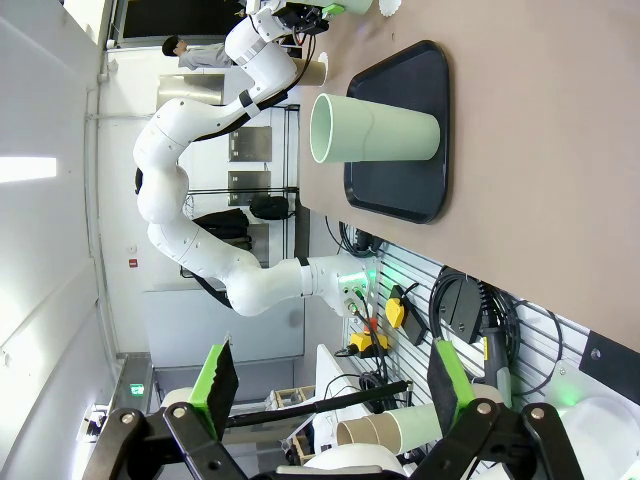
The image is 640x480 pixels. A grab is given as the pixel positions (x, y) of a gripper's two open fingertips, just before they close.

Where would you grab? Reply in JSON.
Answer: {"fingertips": [[409, 66], [410, 42]]}

